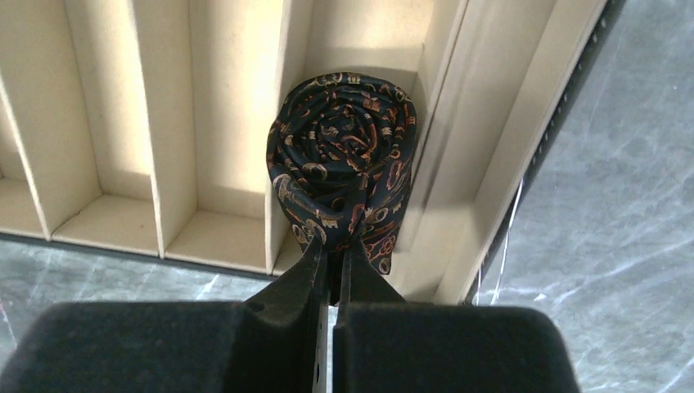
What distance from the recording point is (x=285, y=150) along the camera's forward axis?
139 mm

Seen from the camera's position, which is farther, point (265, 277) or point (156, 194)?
point (265, 277)

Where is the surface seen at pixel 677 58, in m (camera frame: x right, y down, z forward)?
(0.161, -0.068, 0.175)

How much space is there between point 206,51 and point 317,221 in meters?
0.115

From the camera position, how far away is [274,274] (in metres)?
0.192

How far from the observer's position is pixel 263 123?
0.636 ft

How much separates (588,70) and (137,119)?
21.1cm

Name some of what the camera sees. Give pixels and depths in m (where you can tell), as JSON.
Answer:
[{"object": "tan divided box", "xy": [177, 123], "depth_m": 0.175}, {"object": "rolled dark tie", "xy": [344, 164]}]

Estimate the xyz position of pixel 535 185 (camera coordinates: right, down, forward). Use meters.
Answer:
(0.110, -0.006, 0.213)

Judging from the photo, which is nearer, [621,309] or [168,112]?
[168,112]

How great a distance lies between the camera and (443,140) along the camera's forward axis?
146mm

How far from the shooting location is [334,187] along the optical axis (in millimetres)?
131

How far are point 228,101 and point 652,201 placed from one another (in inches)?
10.17

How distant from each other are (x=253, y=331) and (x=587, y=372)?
37.2 centimetres

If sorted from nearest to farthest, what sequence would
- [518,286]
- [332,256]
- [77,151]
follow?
[332,256] < [77,151] < [518,286]

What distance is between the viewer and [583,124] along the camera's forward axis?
19.3cm

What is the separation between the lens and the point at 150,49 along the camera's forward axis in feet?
0.465

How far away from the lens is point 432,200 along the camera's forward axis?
161mm
